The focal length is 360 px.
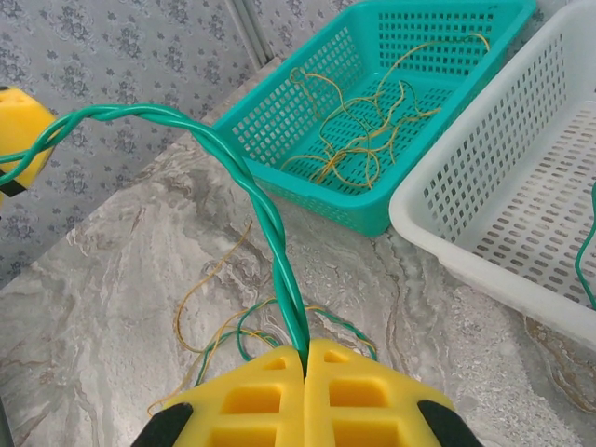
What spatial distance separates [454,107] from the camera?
0.33 metres

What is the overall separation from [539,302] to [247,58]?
773 millimetres

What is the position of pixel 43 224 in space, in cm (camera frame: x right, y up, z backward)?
(-45.6, -0.2, -64.1)

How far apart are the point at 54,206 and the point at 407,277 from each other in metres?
0.62

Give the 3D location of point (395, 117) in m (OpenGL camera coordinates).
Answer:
(0.134, 0.149, -0.508)

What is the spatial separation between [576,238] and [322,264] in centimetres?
23.8

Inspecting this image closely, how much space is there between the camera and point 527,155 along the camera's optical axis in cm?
38.3

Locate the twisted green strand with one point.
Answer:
[270,233]

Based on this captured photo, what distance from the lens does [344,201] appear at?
30.5cm

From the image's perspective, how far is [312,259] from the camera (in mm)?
411

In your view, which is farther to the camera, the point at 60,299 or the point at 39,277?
the point at 39,277

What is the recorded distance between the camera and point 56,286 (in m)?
0.53

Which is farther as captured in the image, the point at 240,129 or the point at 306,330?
the point at 240,129

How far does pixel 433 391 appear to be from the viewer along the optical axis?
2.63 inches

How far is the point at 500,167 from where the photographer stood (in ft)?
1.18

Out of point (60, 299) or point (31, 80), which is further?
point (31, 80)

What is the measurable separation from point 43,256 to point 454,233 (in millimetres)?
622

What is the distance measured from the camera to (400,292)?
35.1 centimetres
